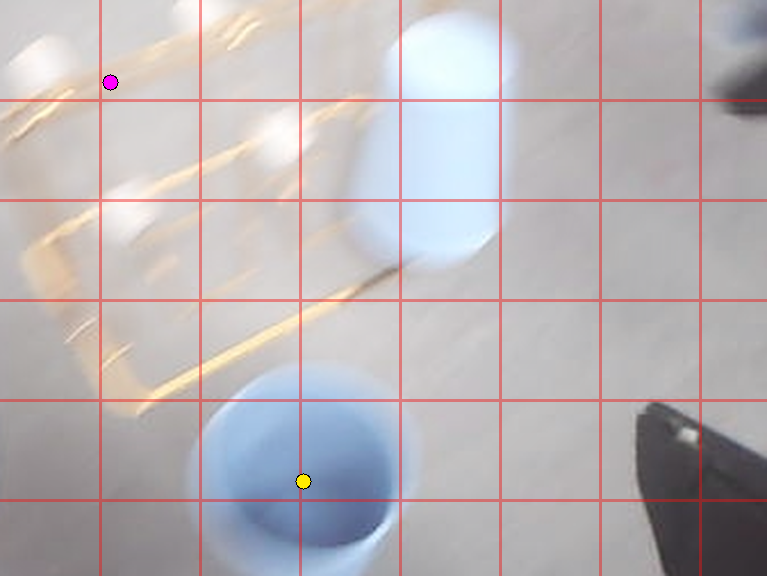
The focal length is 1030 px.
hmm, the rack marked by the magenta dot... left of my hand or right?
Left.
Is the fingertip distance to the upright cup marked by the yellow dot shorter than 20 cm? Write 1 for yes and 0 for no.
0
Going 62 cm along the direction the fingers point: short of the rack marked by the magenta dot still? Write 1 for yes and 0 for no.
0
